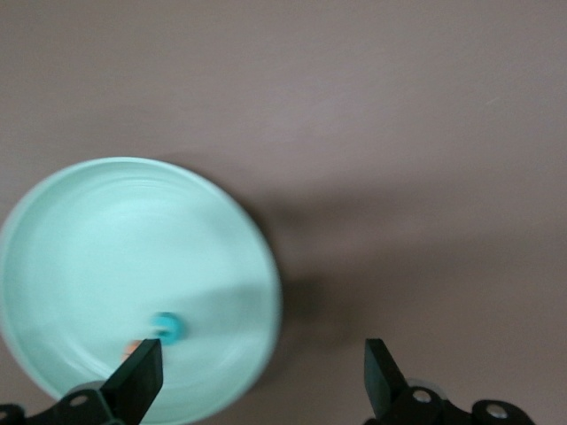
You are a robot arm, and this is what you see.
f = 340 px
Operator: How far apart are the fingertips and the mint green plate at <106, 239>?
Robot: About 15.2cm straight-line.
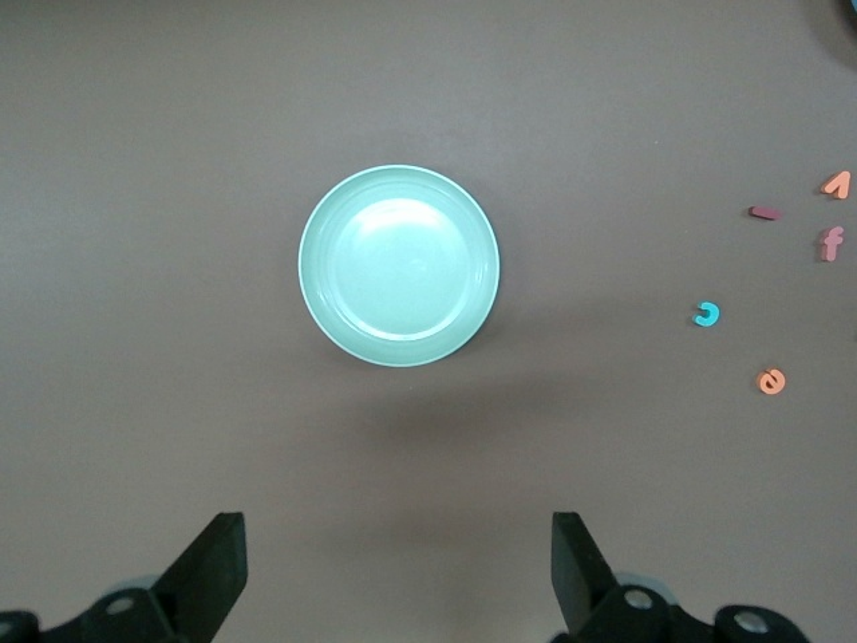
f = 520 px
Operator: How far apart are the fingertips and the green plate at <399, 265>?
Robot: About 38.1cm straight-line.
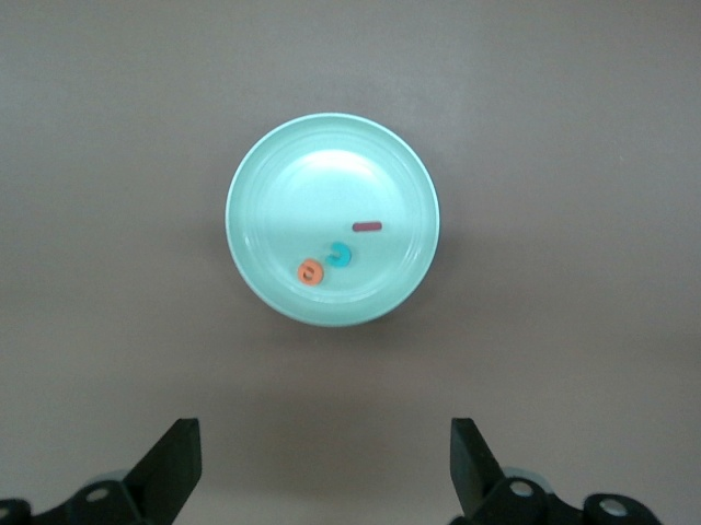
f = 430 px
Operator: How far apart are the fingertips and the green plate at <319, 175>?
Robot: About 27.6cm straight-line.
